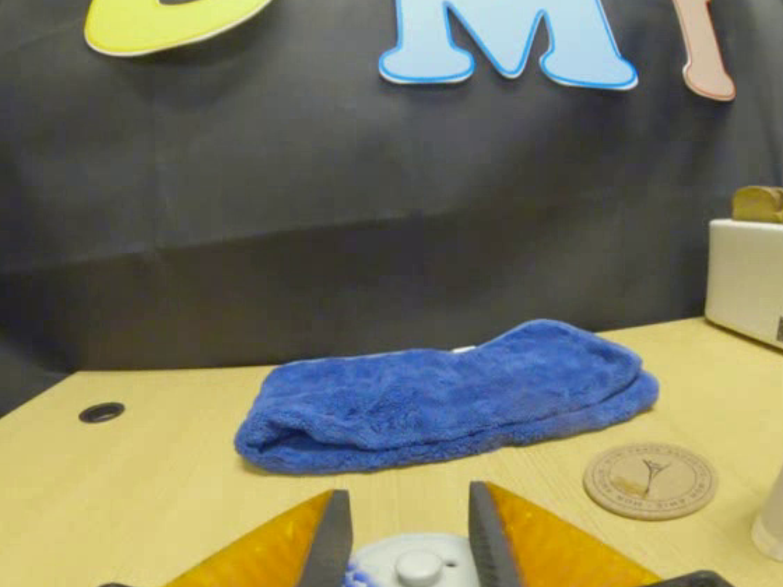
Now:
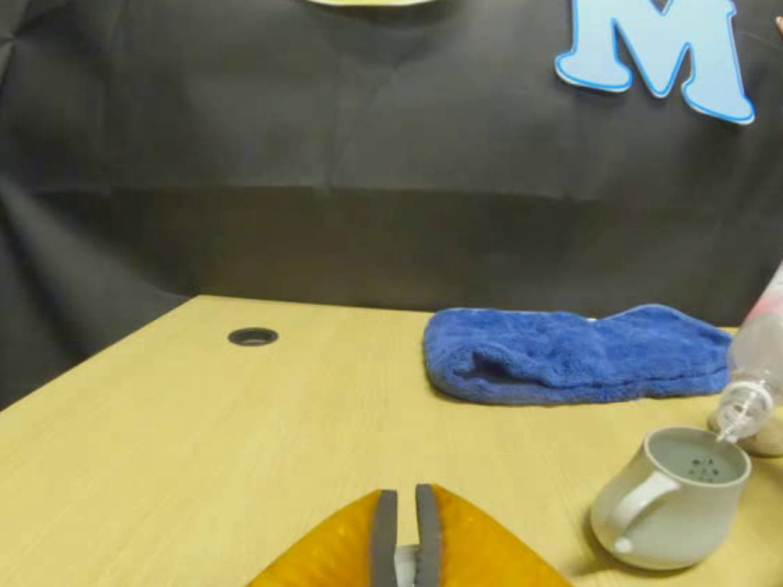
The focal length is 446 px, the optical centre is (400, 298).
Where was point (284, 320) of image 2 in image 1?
[136, 392]
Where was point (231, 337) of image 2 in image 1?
[82, 415]
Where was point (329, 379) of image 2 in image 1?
[147, 456]
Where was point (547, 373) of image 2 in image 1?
[361, 435]
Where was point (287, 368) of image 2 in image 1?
[121, 443]
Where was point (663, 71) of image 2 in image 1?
[513, 48]
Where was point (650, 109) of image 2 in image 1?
[504, 93]
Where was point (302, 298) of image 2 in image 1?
[167, 365]
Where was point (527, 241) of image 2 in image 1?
[379, 269]
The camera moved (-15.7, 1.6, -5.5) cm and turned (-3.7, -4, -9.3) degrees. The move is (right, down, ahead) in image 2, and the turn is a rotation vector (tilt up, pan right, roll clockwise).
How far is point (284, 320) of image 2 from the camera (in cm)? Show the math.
Match in image 1: (136, 392)
Lens distortion: too large to triangulate
Depth by eye ~ 57.0 cm
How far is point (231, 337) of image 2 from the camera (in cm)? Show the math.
Match in image 1: (82, 415)
Lens distortion: too large to triangulate
Depth by eye ~ 49.7 cm
